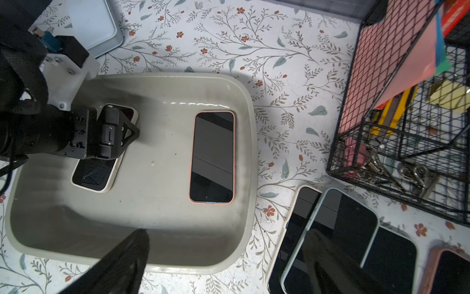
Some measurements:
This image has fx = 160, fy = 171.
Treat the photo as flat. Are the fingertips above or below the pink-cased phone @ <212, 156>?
below
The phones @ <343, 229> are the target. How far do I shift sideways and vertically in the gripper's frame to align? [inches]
6.3 in right; 4.4 in down
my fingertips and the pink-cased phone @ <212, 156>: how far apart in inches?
7.6 in
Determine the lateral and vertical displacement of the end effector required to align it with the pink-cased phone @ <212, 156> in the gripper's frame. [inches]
1.2 in left; 2.2 in down
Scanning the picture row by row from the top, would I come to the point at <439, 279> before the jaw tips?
no
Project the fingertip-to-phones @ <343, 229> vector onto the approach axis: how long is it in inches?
3.7 in
